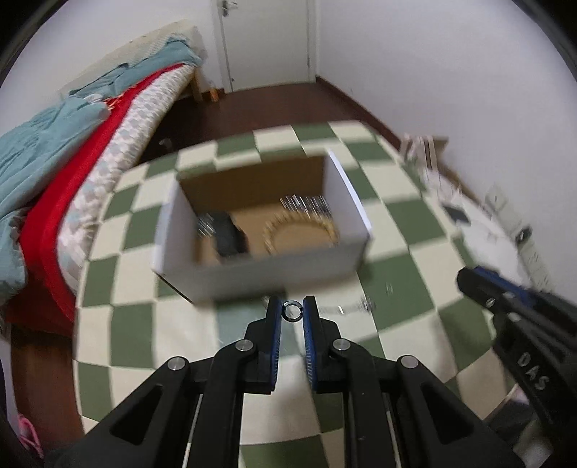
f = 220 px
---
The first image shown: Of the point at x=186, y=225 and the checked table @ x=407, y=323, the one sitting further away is the point at x=186, y=225.
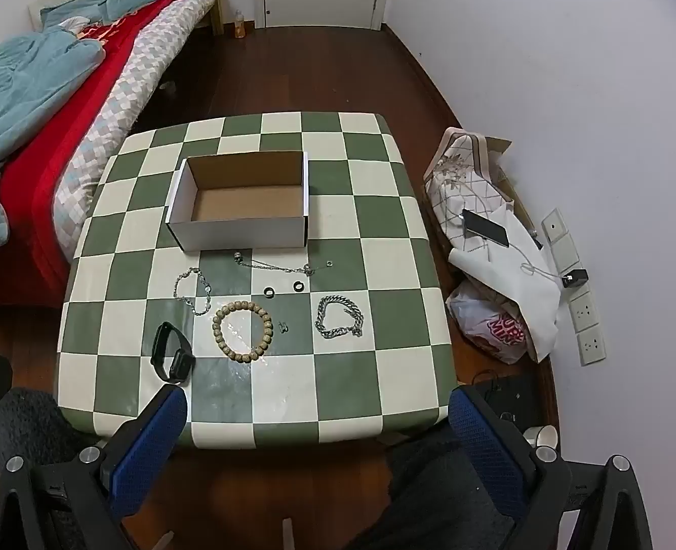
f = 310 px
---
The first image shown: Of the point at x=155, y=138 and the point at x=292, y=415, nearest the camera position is the point at x=292, y=415.
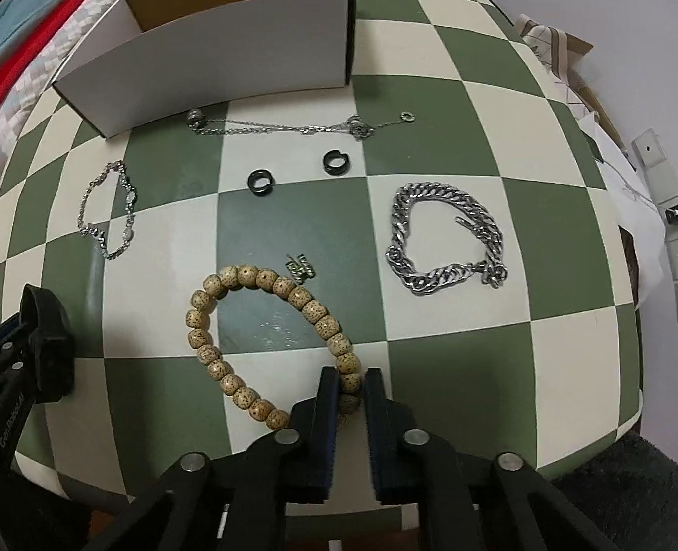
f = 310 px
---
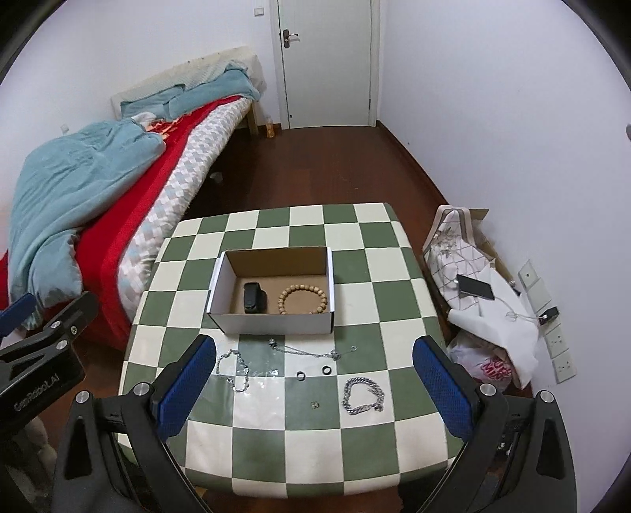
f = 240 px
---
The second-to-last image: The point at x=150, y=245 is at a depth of 14.2 cm.
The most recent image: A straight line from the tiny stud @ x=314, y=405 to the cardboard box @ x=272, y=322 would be 13.5 cm long.
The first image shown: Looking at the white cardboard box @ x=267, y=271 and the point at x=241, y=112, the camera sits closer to the white cardboard box @ x=267, y=271.
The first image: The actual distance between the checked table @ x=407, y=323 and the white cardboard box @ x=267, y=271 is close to 15.2 cm.
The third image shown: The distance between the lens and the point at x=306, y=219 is 14.4 cm.
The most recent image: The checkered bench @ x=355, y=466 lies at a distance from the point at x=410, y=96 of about 193.4 cm.
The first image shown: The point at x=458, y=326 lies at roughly 18.5 cm from the camera.
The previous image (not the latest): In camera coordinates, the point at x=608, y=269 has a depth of 14.0 cm.
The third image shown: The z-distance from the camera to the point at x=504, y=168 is 15.2 cm.
